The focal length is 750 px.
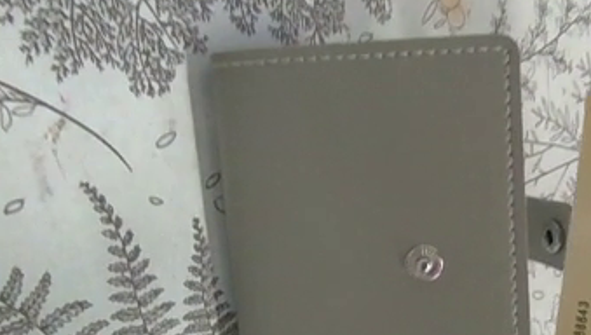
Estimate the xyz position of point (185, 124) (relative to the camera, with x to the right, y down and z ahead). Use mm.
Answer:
(-25, -10, 195)

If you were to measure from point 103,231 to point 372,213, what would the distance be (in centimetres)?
6.1

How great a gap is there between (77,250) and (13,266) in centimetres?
1.4

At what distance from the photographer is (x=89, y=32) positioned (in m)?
0.182

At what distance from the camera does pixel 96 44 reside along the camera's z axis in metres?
0.183

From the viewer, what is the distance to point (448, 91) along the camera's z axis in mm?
174

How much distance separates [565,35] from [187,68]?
6.48 inches

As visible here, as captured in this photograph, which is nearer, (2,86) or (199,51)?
(2,86)

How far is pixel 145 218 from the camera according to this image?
188 mm

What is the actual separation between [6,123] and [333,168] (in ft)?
0.225

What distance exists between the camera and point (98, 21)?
0.184 meters

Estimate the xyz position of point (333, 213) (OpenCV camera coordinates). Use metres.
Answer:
(0.010, 0.011, 0.182)

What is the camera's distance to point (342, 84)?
0.180m

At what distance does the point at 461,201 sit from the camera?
0.570 feet

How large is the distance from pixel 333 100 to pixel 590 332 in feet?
0.277

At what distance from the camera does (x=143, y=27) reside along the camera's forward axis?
0.189 meters

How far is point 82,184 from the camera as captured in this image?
18.1 cm

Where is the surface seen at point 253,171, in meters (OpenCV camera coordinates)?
(-0.009, 0.001, 0.189)

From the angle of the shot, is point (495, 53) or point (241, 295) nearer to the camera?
point (495, 53)

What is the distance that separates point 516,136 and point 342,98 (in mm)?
42

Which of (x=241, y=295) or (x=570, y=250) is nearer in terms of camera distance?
(x=570, y=250)
